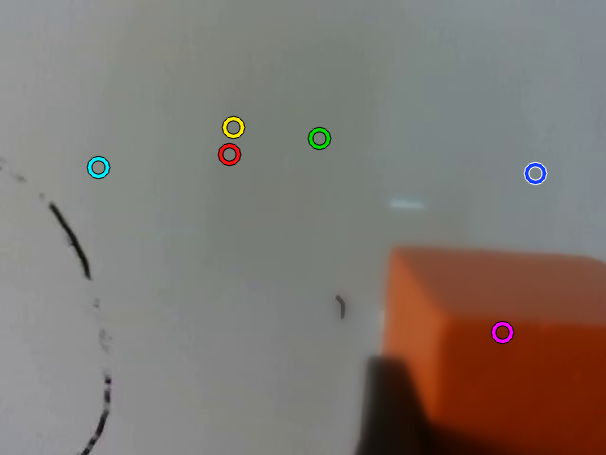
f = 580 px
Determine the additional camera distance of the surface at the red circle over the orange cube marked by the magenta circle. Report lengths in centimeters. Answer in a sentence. The surface at the red circle sits deeper in the scene than the orange cube marked by the magenta circle, by 12.0 cm.
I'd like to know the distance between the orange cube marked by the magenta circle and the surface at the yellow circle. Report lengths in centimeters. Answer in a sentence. Between the orange cube marked by the magenta circle and the surface at the yellow circle, the distance is 14.3 cm.
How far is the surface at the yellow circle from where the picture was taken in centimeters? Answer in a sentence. From the viewpoint of this photo, the surface at the yellow circle is 21.1 cm away.
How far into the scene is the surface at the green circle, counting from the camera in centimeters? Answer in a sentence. The estimated depth of the surface at the green circle from the camera is 21.1 cm.
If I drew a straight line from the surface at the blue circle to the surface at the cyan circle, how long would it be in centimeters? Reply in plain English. Straight-line distance, the surface at the blue circle to the surface at the cyan circle: 16.0 cm.
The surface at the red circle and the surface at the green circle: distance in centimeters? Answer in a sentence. The vector from the surface at the red circle to the surface at the green circle has a length of 3.3 cm.
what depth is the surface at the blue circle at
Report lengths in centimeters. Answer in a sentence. The estimated depth of the surface at the blue circle from the camera is 21.2 cm.
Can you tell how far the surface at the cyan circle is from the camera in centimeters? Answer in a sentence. The surface at the cyan circle is at a depth of 21.4 cm.
